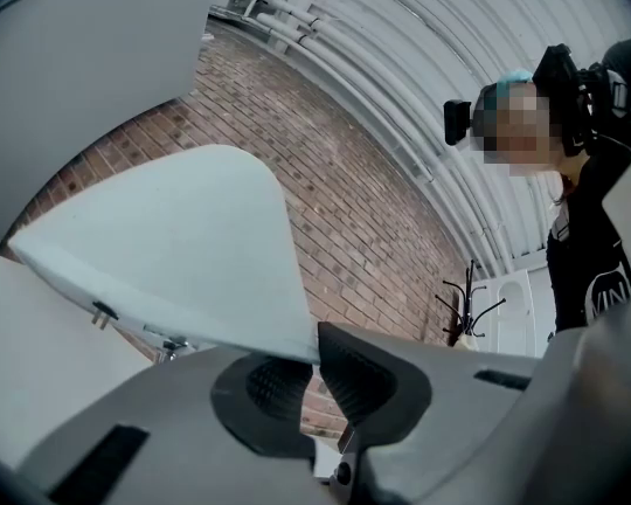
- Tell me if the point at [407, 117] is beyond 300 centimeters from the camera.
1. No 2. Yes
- 1. No
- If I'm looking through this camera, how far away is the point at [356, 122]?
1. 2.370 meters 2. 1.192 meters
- 2. 1.192 meters
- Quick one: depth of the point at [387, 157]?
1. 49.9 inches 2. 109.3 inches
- 1. 49.9 inches
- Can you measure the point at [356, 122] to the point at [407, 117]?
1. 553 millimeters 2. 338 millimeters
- 1. 553 millimeters
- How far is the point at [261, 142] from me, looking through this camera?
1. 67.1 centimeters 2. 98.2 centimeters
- 1. 67.1 centimeters
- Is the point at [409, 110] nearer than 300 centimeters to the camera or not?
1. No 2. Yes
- 2. Yes
